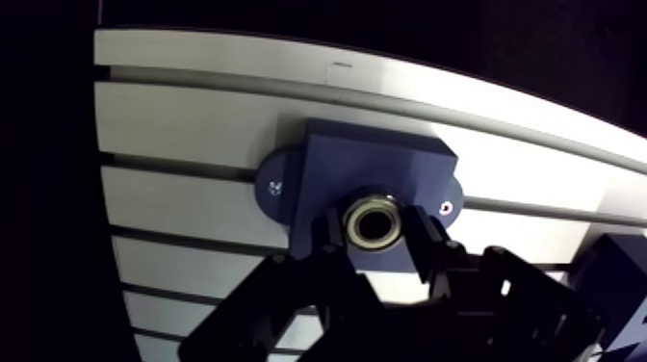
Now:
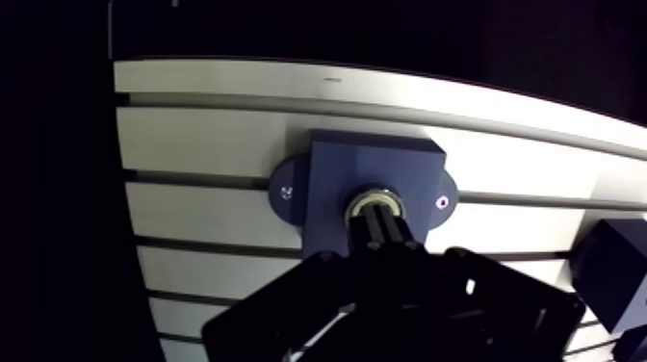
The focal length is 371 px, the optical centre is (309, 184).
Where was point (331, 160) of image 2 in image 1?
[331, 155]
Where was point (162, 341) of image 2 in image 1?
[136, 336]
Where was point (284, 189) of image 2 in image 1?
[273, 184]
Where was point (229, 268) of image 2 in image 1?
[210, 264]
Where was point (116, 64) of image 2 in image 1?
[96, 32]
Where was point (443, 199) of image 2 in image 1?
[446, 205]
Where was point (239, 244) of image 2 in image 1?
[222, 239]
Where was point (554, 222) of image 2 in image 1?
[557, 234]
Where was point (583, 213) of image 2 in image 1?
[588, 226]
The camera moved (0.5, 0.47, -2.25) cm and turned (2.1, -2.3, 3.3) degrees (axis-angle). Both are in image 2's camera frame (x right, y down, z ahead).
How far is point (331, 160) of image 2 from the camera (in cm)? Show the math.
Match in image 1: (331, 155)
Lens distortion: small
With the camera's turn undone = (331, 155) rotated by (-2.1, 2.3, -3.3) degrees = (345, 167)
Parallax in x = 345 - 331 = 14 px
Pixels from centre = 345 - 309 = 36 px
Depth = (focal length * move right - pixels from centre * move ahead) / parallax = (371 * 0.5 - 36 * (-2.25)) / 14 = (185.5 - (-81)) / 14 = 266.5 / 14 = 19.0 cm
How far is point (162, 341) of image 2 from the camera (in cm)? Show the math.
Match in image 1: (136, 336)
Lens distortion: too large to triangulate
Estimated depth ≈ 28.4 cm
